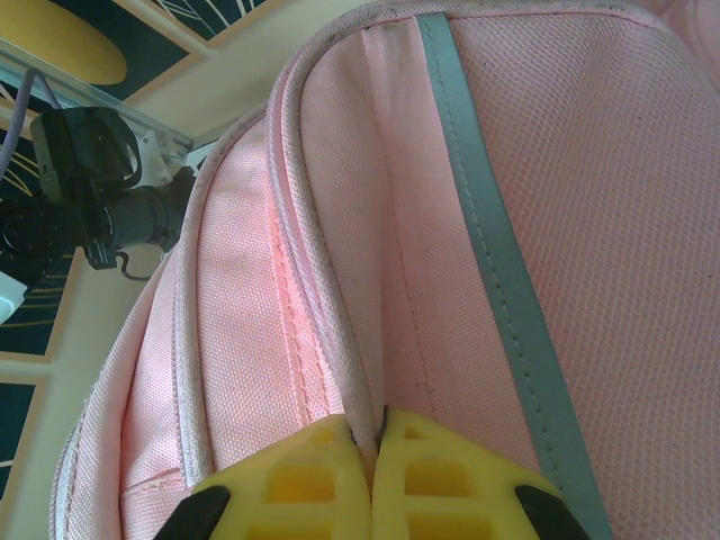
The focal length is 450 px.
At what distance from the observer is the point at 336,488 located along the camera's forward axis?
65mm

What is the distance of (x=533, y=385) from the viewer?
10.9cm

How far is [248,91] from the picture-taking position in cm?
63.9

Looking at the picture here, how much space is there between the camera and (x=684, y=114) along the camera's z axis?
13.2cm

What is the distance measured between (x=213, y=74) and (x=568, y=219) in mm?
615

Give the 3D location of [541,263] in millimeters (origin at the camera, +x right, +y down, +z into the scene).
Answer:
(50, -3, 123)

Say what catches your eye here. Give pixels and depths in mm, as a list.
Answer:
- large pink cloth student bag (630, 169): 129 mm

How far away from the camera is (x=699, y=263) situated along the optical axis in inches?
4.80

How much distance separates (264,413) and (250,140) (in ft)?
0.281

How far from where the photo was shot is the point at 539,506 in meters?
0.058

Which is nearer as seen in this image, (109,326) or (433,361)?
(433,361)

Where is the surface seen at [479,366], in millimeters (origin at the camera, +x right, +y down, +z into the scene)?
(31, 23, 113)

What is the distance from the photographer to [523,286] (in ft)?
0.382

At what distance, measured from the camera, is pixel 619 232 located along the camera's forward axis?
12.5 cm

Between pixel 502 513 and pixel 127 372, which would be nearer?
pixel 502 513

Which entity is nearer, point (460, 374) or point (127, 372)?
point (460, 374)

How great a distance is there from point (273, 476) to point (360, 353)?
0.098 feet

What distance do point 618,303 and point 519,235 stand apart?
3.2 cm
